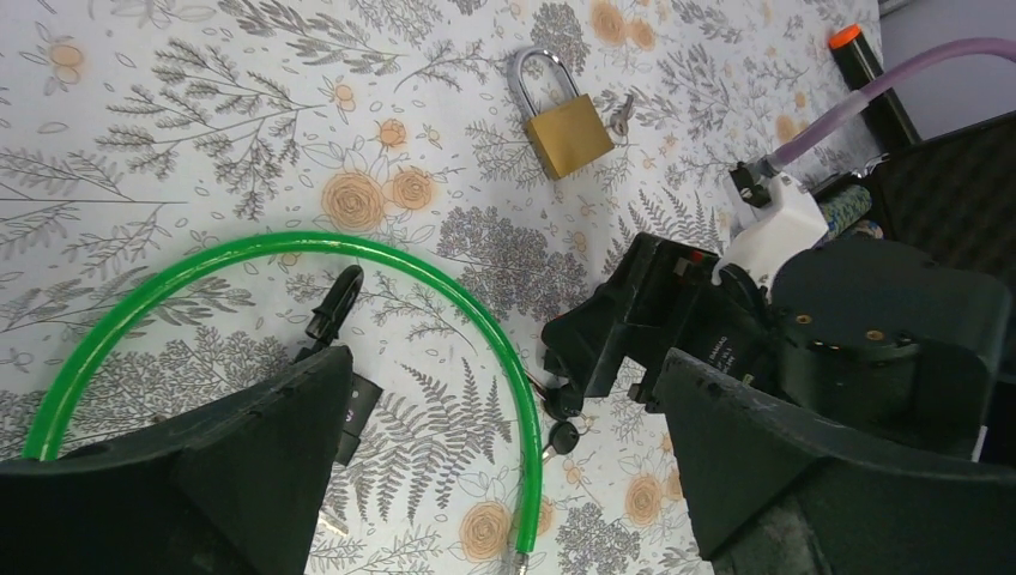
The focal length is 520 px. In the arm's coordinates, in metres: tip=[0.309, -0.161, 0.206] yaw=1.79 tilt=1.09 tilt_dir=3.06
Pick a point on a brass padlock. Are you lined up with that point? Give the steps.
Brass padlock: at (566, 131)
Where the gripper would land, going straight down: (345, 359)
Gap right in the image ≈ 0.153 m
Gap up in the image ≈ 0.177 m
Image right, in the arm's axes = (cos(yaw), sin(yaw)) = (cos(1.79), sin(1.79)) = (-0.217, 0.976)
Image up, in the arm's axes = (-sin(yaw), cos(yaw)) = (-0.976, -0.217)
Move = gap right × image right + gap up × image up = 0.153 × (-0.217, 0.976) + 0.177 × (-0.976, -0.217) = (-0.206, 0.111) m
Goal = tip + move = (0.309, -0.161) + (-0.206, 0.111) = (0.103, -0.050) m
Distance to move = √((-0.206)² + 0.111²) = 0.234 m
Lined up (within 0.02 m)? 0.234 ≥ 0.02, so no
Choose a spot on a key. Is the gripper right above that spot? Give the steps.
Key: at (566, 436)
Where the gripper would land, going straight down: (345, 359)
Gap right in the image ≈ 0.164 m
Gap up in the image ≈ -0.056 m
Image right, in the arm's axes = (cos(yaw), sin(yaw)) = (cos(1.79), sin(1.79)) = (-0.217, 0.976)
Image up, in the arm's axes = (-sin(yaw), cos(yaw)) = (-0.976, -0.217)
Move = gap right × image right + gap up × image up = 0.164 × (-0.217, 0.976) + (-0.056) × (-0.976, -0.217) = (0.019, 0.172) m
Goal = tip + move = (0.309, -0.161) + (0.019, 0.172) = (0.328, 0.011) m
Distance to move = √(0.019² + 0.172²) = 0.173 m
Lined up (within 0.02 m)? 0.173 ≥ 0.02, so no
